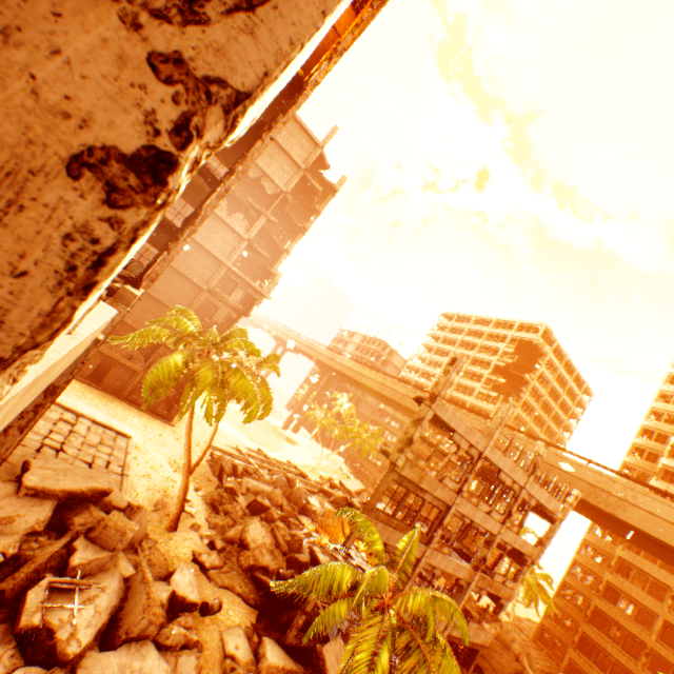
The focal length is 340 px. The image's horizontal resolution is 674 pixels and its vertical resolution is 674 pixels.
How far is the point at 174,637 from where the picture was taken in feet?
37.3

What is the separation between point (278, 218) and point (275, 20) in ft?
140

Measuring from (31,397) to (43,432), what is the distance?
2103 cm

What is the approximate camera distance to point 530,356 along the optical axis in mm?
66312

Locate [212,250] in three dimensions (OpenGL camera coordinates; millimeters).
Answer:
(-11561, 8049, -31219)

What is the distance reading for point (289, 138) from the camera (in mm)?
33219

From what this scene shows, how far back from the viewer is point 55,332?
629 mm

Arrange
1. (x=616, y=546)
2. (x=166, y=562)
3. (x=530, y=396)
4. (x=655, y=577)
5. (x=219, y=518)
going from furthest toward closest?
1. (x=530, y=396)
2. (x=616, y=546)
3. (x=655, y=577)
4. (x=219, y=518)
5. (x=166, y=562)

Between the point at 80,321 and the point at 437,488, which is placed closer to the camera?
the point at 80,321

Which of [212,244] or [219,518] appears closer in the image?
[219,518]

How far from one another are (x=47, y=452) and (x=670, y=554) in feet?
144

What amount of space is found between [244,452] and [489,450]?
2807 cm

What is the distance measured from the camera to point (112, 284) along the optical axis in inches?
364

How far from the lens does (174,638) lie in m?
11.4

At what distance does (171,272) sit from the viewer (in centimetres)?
3031

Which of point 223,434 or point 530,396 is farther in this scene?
point 530,396

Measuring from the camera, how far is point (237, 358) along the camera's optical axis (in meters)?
26.7

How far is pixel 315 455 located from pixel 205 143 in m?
73.6

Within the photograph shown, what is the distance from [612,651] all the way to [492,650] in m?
22.8

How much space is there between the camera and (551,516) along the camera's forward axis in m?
23.3

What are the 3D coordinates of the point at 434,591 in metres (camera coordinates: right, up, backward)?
(2.93, -7.65, -10.14)

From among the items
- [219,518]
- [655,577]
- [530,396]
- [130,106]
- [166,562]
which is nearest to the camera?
[130,106]

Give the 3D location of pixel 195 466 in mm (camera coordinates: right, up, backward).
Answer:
(-10600, -9654, -25219)
